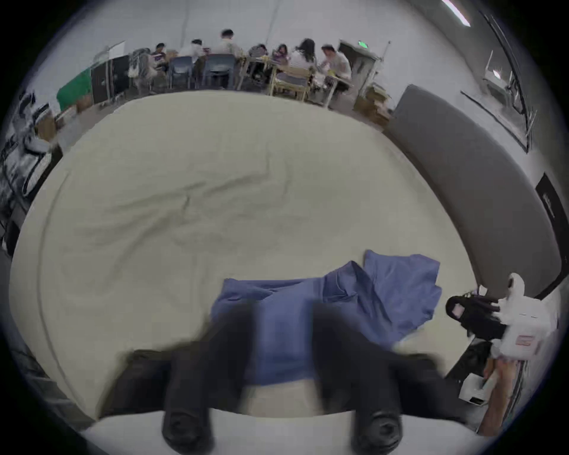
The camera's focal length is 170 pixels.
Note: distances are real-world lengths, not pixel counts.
The distance separating the spot at pixel (408, 307) and the spot at pixel (178, 176) is roughly 55.1 cm.
The z-distance from the camera to the spot at pixel (213, 87) is 223.3 cm.
The distance between the lens and the spot at pixel (408, 307) is 24.5 cm.
In camera coordinates, the spot at pixel (171, 254) has a depth of 22.4 cm.
As far as I can tell, the spot at pixel (225, 155) is 39.0 cm from the camera.
The spot at pixel (306, 189) appears at a camera distance of 37.8 cm.
As far as I can tell, the spot at pixel (178, 176) is 31.6 cm from the camera.
